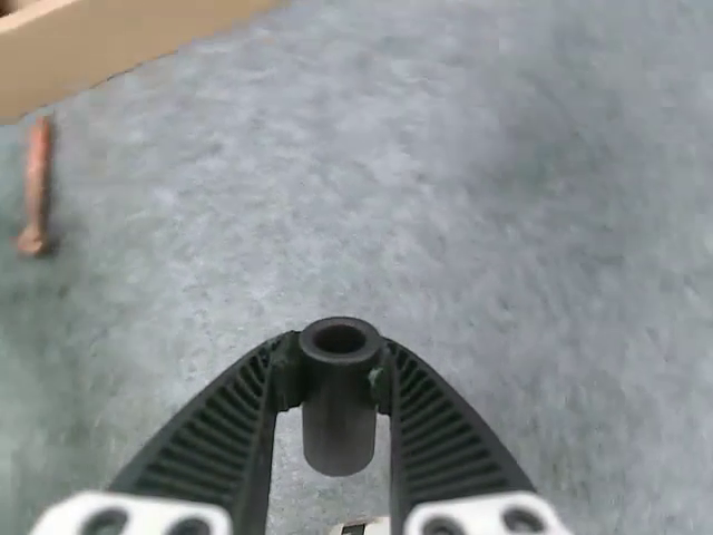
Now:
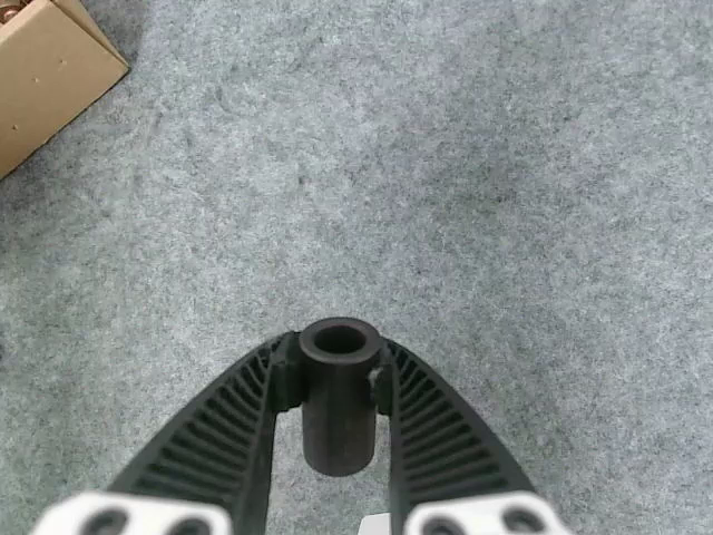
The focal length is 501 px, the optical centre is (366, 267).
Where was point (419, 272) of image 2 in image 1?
[505, 306]
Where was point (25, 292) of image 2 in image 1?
[114, 201]
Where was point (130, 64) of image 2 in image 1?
out of view
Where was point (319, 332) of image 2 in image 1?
on the gripper
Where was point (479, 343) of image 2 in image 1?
[539, 390]
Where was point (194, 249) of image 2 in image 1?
[293, 213]
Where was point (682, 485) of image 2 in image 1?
out of view
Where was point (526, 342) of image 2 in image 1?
[583, 403]
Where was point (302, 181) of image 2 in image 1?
[419, 179]
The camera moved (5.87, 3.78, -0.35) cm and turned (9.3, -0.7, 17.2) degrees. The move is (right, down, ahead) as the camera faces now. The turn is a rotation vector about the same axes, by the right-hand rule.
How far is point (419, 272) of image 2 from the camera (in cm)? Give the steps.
In image 1: (505, 306)
Lens distortion: small
With the camera's turn undone = (505, 306) rotated by (-9.3, 0.7, -17.2) degrees = (532, 343)
Disparity in x = 532 - 419 = 113 px
Pixels from centre = 532 - 366 = 166 px
Depth = (focal length × move right - pixels from centre × move ahead) / disparity = (501 × 5.87 - 166 × (-0.35)) / 113 = (2940.87 - (-58.1)) / 113 = 2998.97 / 113 = 26.5 cm
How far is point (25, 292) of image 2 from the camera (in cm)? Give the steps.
In image 1: (114, 201)
Lens distortion: small
With the camera's turn undone = (114, 201) rotated by (-9.3, 0.7, -17.2) degrees = (124, 358)
Disparity in x = 124 - 25 = 99 px
Pixels from centre = 124 - 366 = -242 px
Depth = (focal length × move right - pixels from centre × move ahead) / disparity = (501 × 5.87 - (-242) × (-0.35)) / 99 = (2940.87 - 84.7) / 99 = 2856.17 / 99 = 28.9 cm
